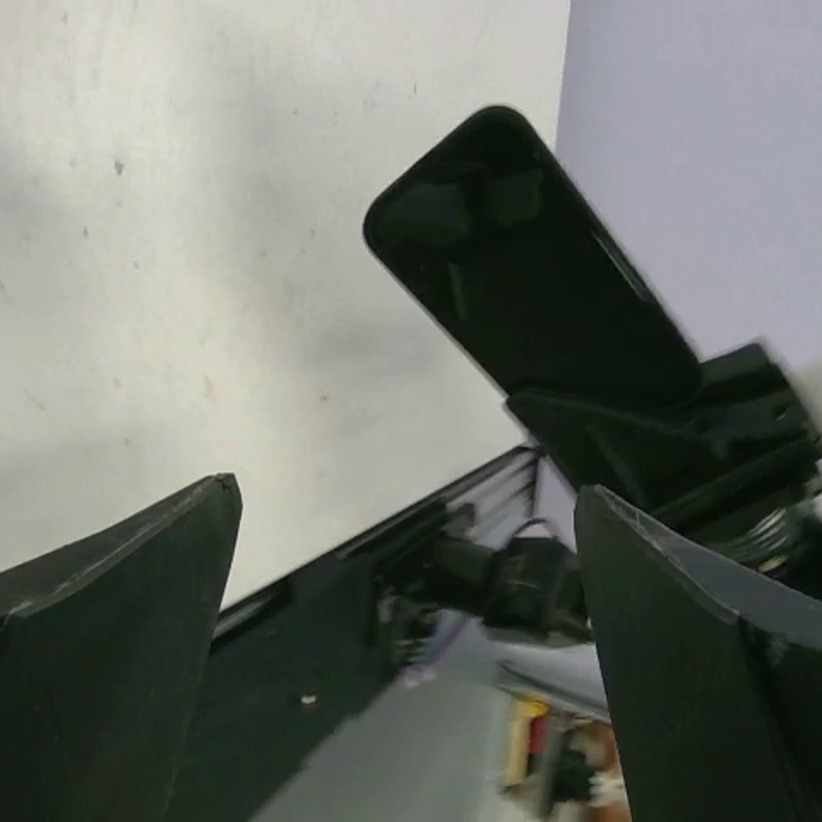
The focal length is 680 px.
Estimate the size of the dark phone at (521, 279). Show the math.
Real size ≈ 12.7 cm
Edge pixels: (426, 155), (613, 398)
Apparent size = √((613 - 426)² + (398 - 155)²) = 307 px
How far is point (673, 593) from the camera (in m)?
0.090
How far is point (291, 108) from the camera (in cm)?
35.0
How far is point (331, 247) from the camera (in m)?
0.401
